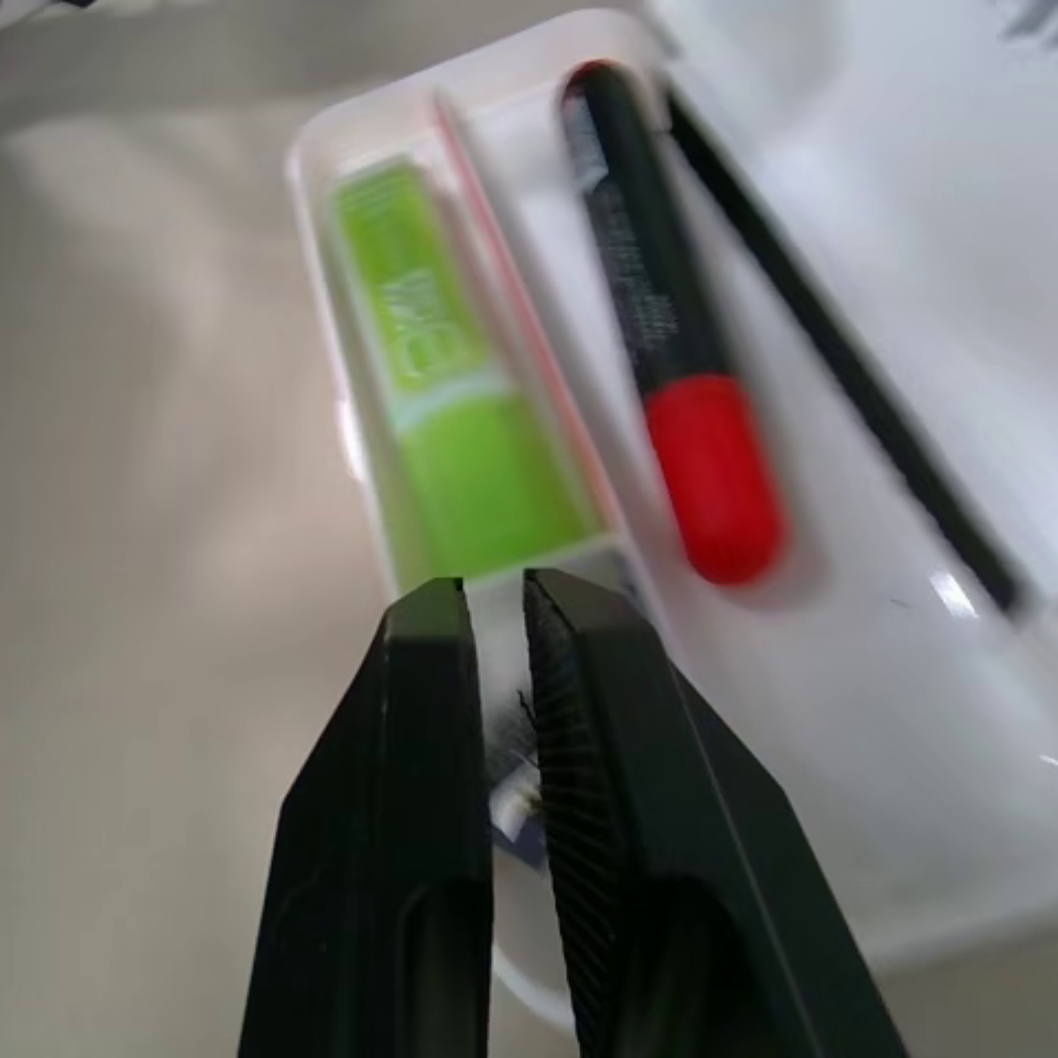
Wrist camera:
Should the operator aim the camera further right or left to push the thin black strip out of the frame sooner?
left
To set a sponge in the same half of the image as the thin black strip, should the robot put it in the right or left half?
right
